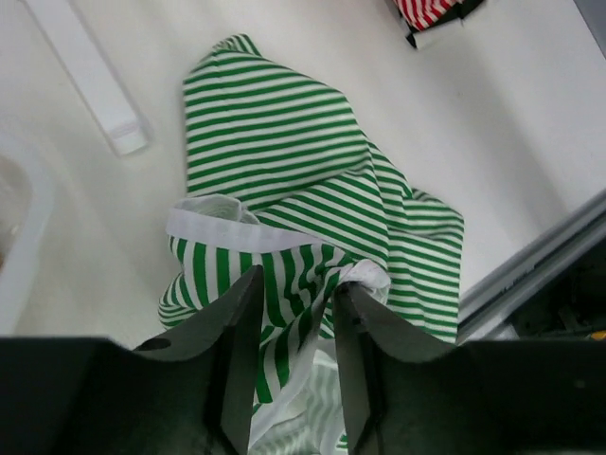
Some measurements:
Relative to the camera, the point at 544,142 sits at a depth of 44cm.
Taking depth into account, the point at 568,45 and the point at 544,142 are 15cm apart.
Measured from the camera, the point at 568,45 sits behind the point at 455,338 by 11cm.
